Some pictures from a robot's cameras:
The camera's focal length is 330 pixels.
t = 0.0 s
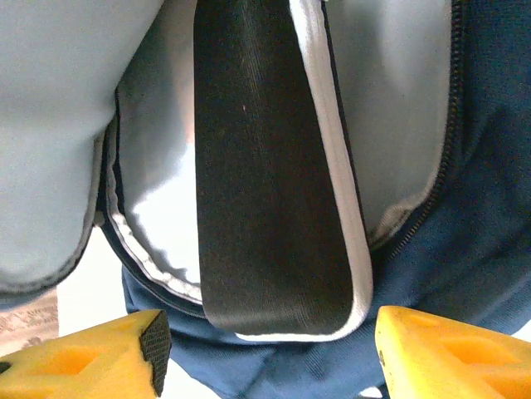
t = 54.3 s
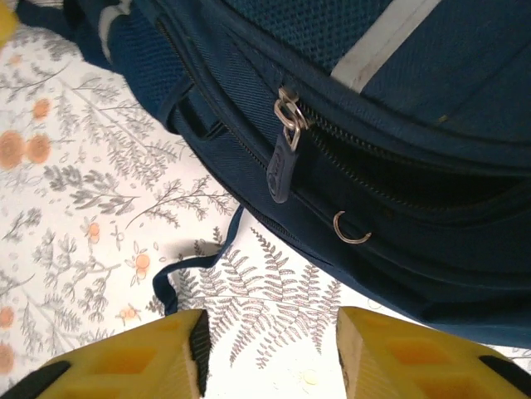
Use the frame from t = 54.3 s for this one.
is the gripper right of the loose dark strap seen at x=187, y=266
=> yep
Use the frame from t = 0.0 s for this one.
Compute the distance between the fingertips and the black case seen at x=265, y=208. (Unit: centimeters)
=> 3.6 cm
